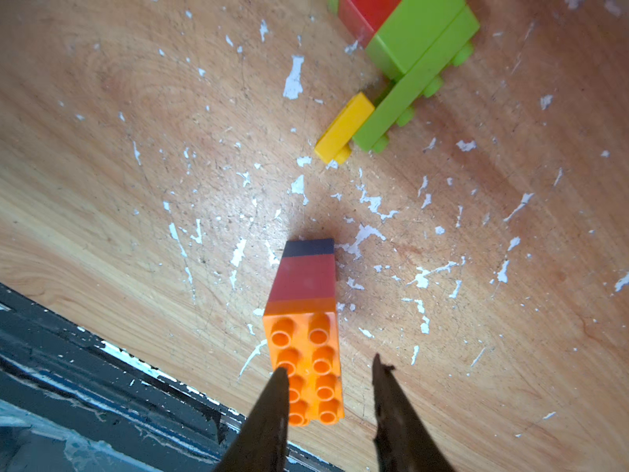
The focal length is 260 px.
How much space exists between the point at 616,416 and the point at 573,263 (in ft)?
0.583

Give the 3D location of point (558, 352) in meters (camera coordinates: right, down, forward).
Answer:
(0.196, 0.087, 0.200)

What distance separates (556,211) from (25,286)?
0.360 meters

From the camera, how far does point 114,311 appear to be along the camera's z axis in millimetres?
205

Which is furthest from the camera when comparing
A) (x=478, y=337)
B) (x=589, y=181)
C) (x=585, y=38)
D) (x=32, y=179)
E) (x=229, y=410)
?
(x=229, y=410)

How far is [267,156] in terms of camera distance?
0.508ft

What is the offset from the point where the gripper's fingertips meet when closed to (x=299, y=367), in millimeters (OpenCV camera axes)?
(-14, 6, 25)

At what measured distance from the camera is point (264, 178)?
0.524ft

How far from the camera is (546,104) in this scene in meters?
0.135

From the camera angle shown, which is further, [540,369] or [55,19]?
[540,369]

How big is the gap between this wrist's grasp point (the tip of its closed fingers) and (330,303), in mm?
29

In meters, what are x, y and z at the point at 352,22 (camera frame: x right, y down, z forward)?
(0.017, -0.089, 0.116)

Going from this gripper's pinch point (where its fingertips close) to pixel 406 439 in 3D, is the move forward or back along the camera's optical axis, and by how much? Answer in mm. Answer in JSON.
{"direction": "back", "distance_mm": 33}

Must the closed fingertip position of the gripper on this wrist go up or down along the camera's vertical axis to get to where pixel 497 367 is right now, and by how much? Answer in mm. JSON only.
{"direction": "down", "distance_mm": 52}

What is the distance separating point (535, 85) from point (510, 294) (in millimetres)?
127

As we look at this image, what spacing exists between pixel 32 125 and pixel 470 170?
249 millimetres

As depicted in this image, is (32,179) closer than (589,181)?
No

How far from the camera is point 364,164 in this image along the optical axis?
0.501ft

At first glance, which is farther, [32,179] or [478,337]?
[478,337]

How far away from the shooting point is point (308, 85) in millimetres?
139

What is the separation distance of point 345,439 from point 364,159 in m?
0.241

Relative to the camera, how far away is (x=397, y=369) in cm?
21.5

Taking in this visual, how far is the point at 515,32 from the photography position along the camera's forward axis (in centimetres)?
12.4

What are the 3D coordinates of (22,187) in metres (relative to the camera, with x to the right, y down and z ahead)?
(-0.175, -0.027, 0.171)

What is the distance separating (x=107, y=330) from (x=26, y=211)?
91 millimetres

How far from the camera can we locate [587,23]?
4.73 inches

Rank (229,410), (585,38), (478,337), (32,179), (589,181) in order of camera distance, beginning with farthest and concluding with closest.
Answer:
1. (229,410)
2. (478,337)
3. (32,179)
4. (589,181)
5. (585,38)
